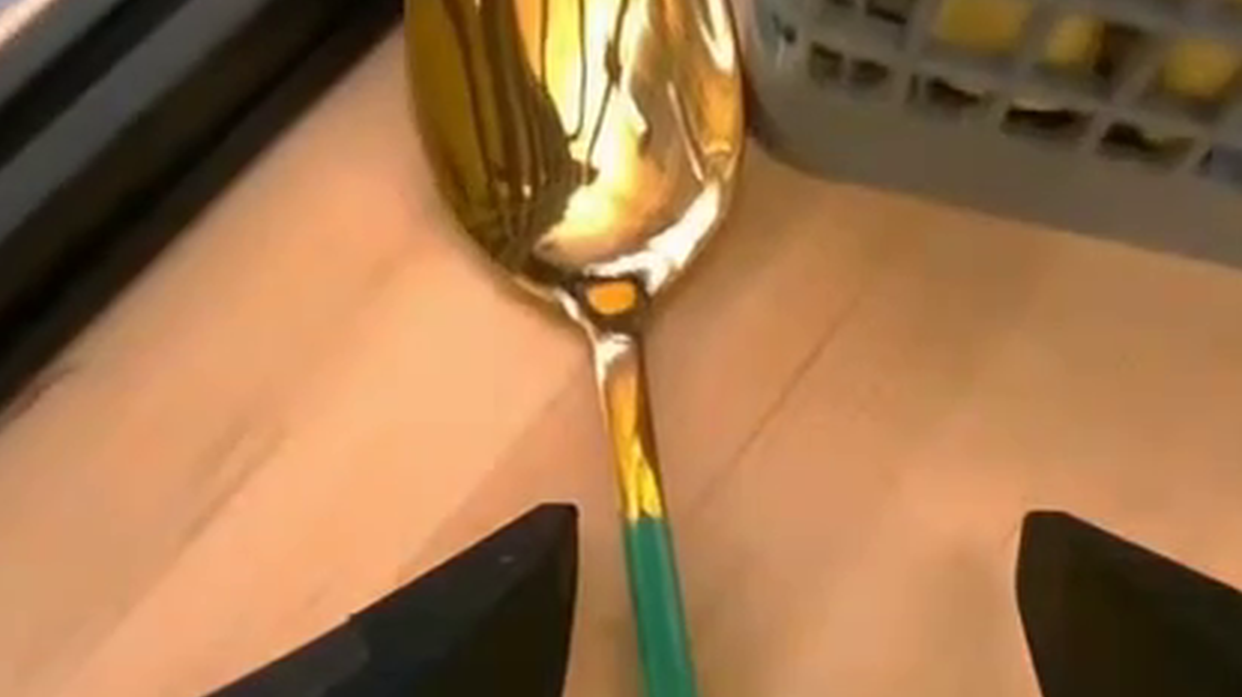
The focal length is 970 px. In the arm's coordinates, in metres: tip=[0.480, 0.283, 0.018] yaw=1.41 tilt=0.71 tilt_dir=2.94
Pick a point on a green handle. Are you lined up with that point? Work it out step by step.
Green handle: at (668, 680)
Where the gripper would land if lowered vertically: (783, 563)
Error right in the picture ≈ -0.013 m
Error up in the picture ≈ -0.013 m
Picture right, in the arm's axes = (cos(yaw), sin(yaw)) = (cos(1.41), sin(1.41)) = (0.160, 0.987)
Picture up, in the arm's axes = (-sin(yaw), cos(yaw)) = (-0.987, 0.160)
Move = error right * picture right + error up * picture up = -0.013 * (0.160, 0.987) + (-0.013) * (-0.987, 0.160) = (0.011, -0.015) m
New position = tip + move = (0.480, 0.283) + (0.011, -0.015) = (0.491, 0.268) m
Distance to move = sqrt(0.011^2 + (-0.015)^2) = 0.019 m
Lined up (within 0.02 m)? 0.019 < 0.02, so yes
